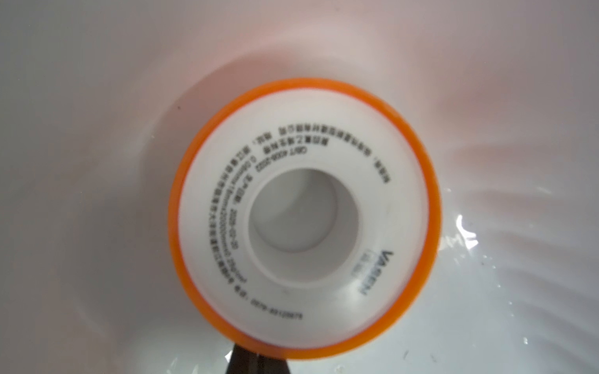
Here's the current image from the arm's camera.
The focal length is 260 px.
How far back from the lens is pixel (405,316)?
108 millimeters.
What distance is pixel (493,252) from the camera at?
99 millimeters.
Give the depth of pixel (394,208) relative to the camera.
74 millimeters.
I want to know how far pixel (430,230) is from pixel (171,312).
95 millimeters.
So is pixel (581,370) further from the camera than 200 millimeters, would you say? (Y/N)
N.
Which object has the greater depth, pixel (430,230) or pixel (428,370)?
Pixel (428,370).
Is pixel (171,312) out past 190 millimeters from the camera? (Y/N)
N.
